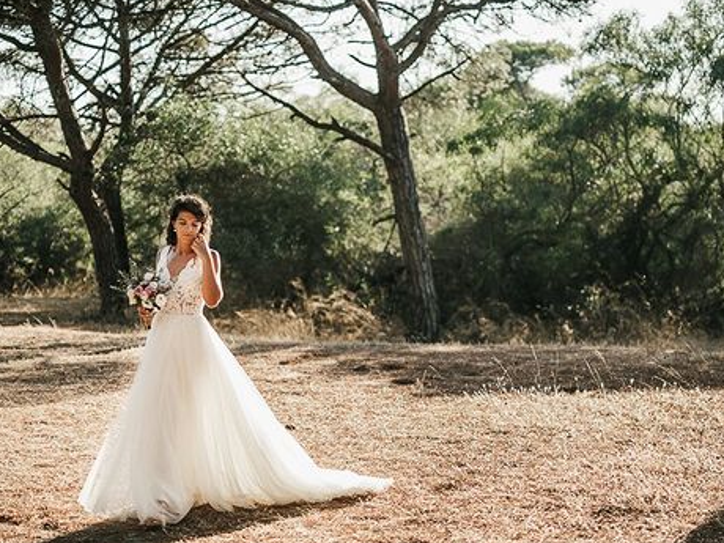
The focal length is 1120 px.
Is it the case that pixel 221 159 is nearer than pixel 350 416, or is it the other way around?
pixel 350 416

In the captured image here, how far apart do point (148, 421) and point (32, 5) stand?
11.3 metres

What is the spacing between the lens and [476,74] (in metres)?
17.3

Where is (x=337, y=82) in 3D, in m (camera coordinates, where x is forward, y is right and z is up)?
(15.42, -0.34, 2.60)

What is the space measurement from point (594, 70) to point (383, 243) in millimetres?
4938

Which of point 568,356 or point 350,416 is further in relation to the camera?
point 568,356

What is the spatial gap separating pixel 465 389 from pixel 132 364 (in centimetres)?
393

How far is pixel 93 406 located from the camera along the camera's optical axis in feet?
31.2

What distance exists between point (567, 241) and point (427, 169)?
152 inches

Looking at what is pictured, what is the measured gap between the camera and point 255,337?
591 inches

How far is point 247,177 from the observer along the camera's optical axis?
20.0 metres

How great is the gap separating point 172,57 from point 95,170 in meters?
2.31

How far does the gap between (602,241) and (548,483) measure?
12.5 m

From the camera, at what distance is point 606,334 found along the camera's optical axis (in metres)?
16.7

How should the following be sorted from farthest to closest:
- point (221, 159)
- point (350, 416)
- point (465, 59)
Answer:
point (221, 159)
point (465, 59)
point (350, 416)

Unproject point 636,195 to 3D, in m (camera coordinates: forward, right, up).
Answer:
(18.50, 4.58, 1.26)

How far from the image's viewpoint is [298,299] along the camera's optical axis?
1989cm

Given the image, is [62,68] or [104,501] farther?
[62,68]

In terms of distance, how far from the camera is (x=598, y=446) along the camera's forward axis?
23.4 feet

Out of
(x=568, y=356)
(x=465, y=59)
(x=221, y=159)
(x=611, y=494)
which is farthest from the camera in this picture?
(x=221, y=159)

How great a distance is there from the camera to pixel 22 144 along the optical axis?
1825 cm

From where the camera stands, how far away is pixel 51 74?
17.8m

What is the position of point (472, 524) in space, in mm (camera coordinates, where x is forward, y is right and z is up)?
(5624, 558, -1274)
